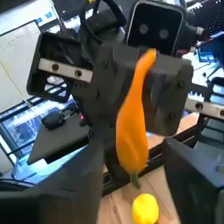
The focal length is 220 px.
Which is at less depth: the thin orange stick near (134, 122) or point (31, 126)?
the thin orange stick near (134, 122)
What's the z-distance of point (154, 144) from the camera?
approx. 71.2 centimetres
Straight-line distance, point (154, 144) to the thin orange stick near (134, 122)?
approx. 63.1 centimetres
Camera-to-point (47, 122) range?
approx. 112.7 centimetres
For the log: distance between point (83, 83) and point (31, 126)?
approx. 326.3 centimetres
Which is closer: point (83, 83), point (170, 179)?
point (170, 179)
